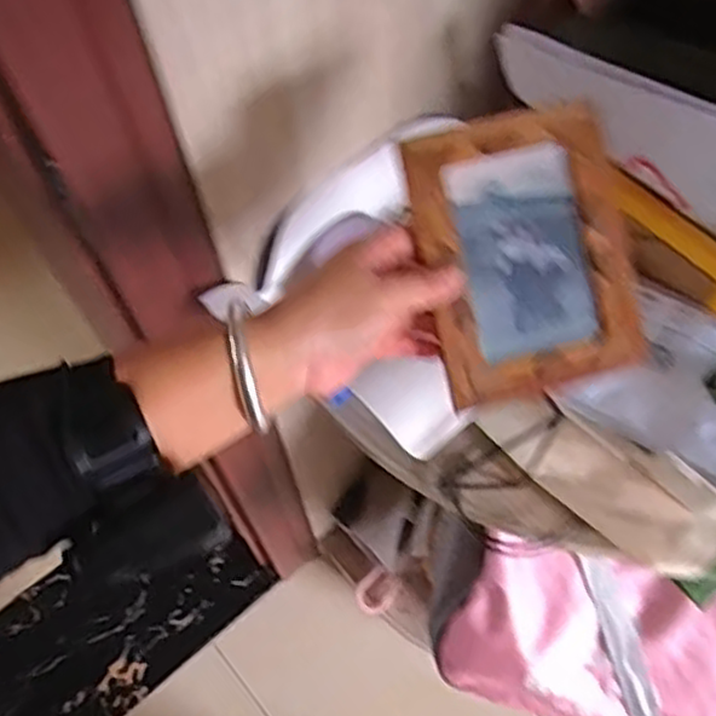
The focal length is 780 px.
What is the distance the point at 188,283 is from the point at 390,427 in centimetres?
19.7

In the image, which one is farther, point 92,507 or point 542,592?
point 542,592

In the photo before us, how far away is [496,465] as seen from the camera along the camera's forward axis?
0.65 meters

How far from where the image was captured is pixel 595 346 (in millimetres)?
446

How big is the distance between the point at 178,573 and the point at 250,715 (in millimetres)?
264

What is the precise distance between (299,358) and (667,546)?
0.38 m

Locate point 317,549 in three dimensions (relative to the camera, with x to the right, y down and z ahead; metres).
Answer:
(-0.068, 0.321, 1.301)

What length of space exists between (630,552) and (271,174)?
0.41 metres

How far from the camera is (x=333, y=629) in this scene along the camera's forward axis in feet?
4.13

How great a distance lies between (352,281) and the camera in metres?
0.39

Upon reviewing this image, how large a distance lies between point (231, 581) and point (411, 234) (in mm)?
1028

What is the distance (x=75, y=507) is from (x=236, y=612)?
3.331 feet

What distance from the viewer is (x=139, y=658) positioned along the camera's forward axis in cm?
128.3

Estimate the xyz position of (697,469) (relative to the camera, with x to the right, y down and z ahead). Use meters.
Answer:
(0.249, 0.082, 0.568)

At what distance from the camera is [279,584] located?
1.32 meters

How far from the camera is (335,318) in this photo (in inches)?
15.09

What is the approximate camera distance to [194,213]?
572 millimetres

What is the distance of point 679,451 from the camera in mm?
575

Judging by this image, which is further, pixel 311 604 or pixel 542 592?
pixel 311 604

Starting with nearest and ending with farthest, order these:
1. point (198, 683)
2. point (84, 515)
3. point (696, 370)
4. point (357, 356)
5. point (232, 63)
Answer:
point (84, 515) < point (357, 356) < point (232, 63) < point (696, 370) < point (198, 683)

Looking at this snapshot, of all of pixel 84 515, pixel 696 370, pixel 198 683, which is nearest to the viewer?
pixel 84 515

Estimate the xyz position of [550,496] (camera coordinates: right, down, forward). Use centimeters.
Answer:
(15.9, 11.4, 64.0)

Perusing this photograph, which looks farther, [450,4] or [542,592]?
[542,592]
